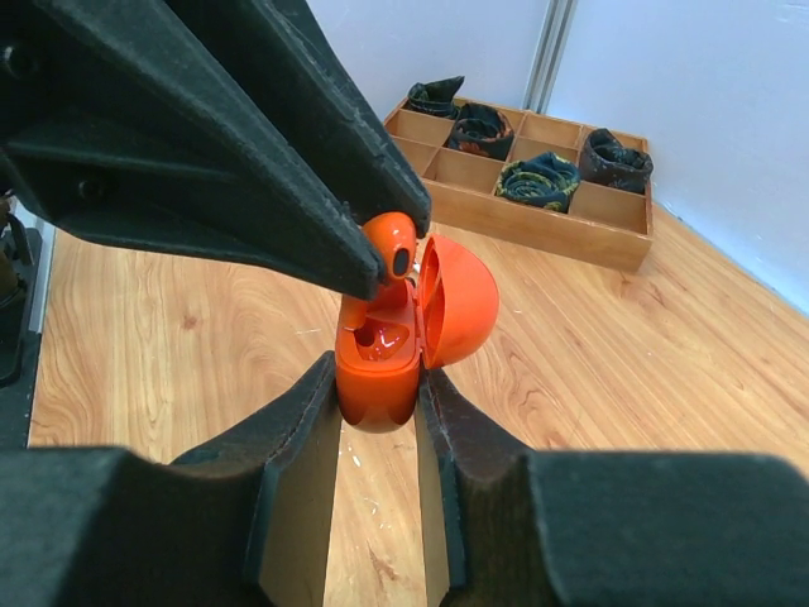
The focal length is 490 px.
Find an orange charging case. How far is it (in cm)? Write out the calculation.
Pixel: (431, 323)
Opposite edges: (383, 431), (440, 236)
Size in pixels = √((440 − 383)² + (431 − 236)²) = 203 px
True size ≈ 5.1 cm
Distance from the camera = focal length × true size / size in pixels = 490 × 5.1 / 203 = 12.3 cm
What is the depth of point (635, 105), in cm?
69.4
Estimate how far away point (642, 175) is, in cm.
56.4
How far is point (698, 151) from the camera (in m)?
0.62
